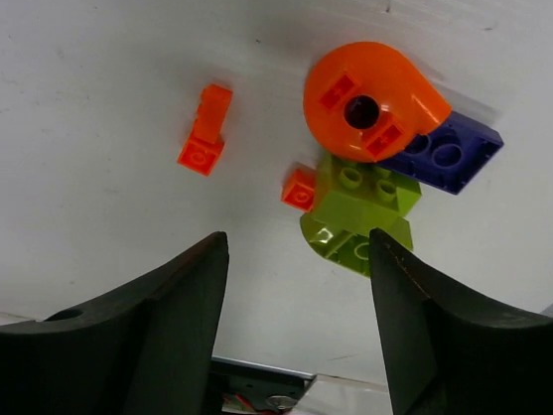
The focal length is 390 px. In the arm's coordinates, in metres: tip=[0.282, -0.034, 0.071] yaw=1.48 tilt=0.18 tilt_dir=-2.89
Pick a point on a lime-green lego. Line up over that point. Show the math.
Lime-green lego: at (361, 197)
Going straight down, the gripper lands at: (306, 162)
Error right in the picture ~ 0.025 m
Error up in the picture ~ 0.005 m (measured in the arm's xy plane; from this camera angle, the point appears below the landing spot)
Picture right, in the arm's axes = (cos(yaw), sin(yaw)) = (cos(1.48), sin(1.48)) = (0.091, 0.996)
Picture up, in the arm's axes = (-sin(yaw), cos(yaw)) = (-0.996, 0.091)
Move = error right * picture right + error up * picture up = 0.025 * (0.091, 0.996) + 0.005 * (-0.996, 0.091) = (-0.003, 0.025) m
New position = tip + move = (0.282, -0.034) + (-0.003, 0.025) = (0.279, -0.009) m
Distance to move = sqrt((-0.003)**2 + 0.025**2) = 0.025 m
Lined up before the move (within 0.02 m)? 0.025 >= 0.02, so no
